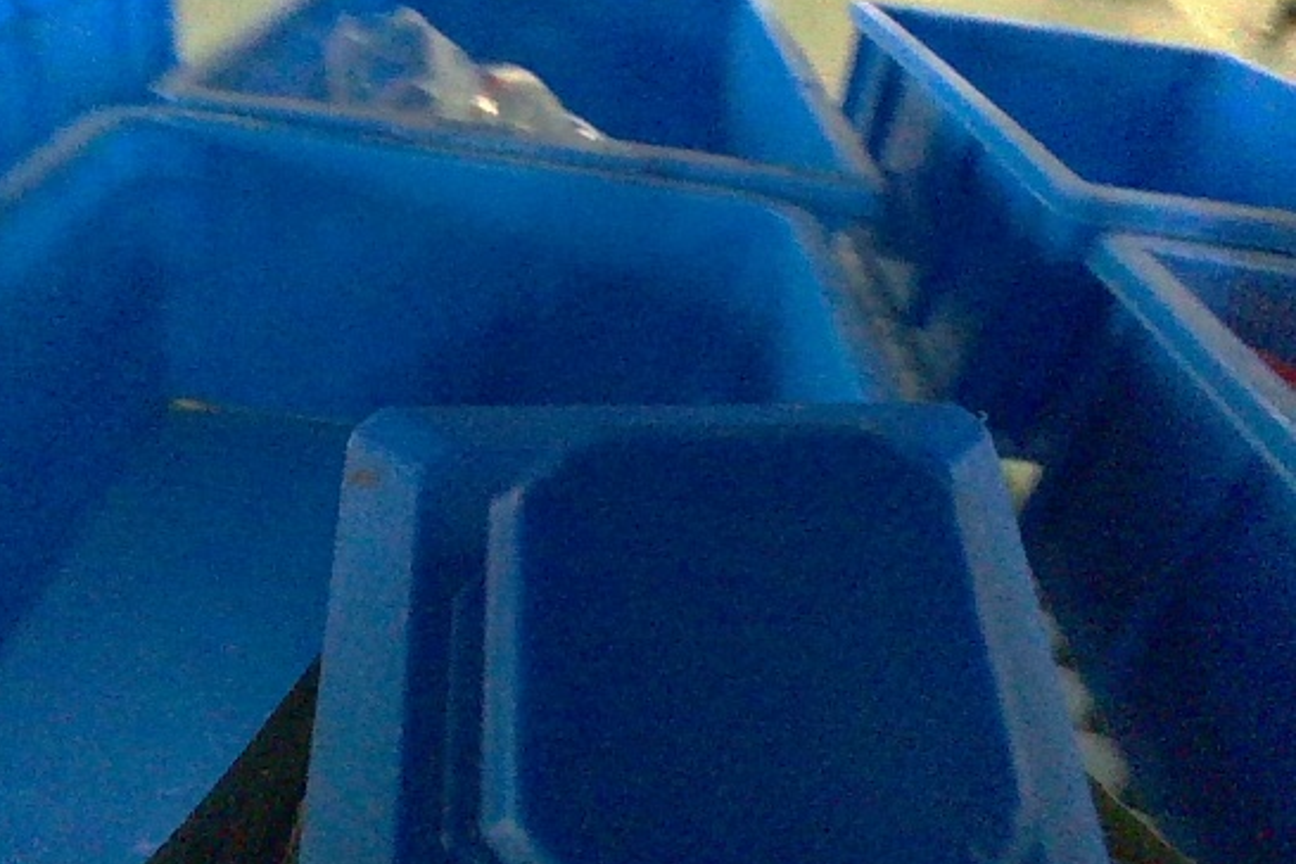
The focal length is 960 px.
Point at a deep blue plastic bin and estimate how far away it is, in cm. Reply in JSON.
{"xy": [1192, 440], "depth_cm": 37.8}
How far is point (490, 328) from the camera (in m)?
0.471
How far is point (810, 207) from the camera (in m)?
0.457
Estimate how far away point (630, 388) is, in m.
0.478
